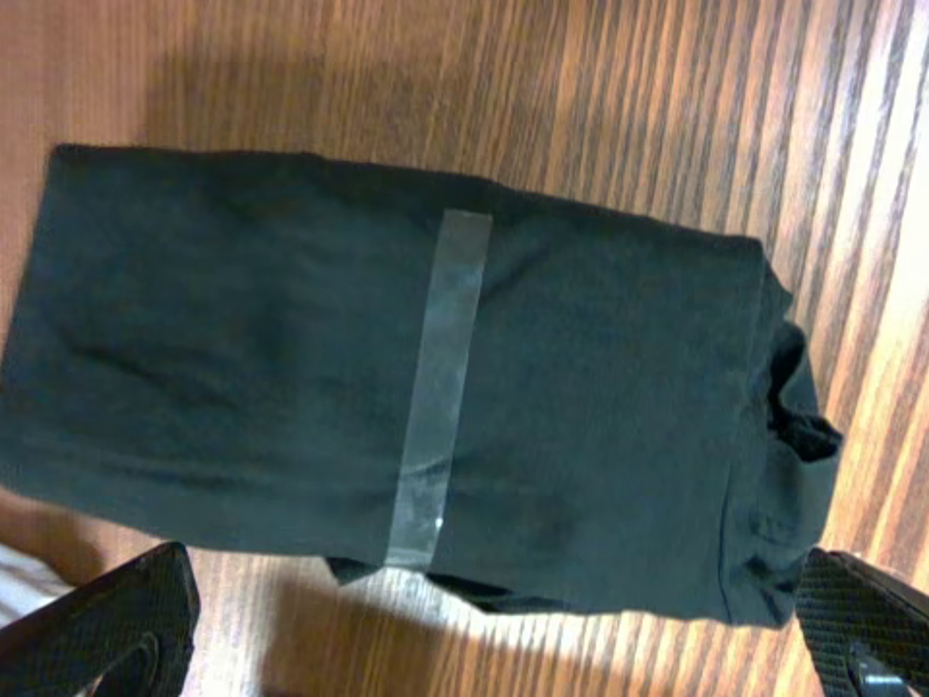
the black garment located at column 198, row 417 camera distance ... 0.16 meters
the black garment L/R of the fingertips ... Left
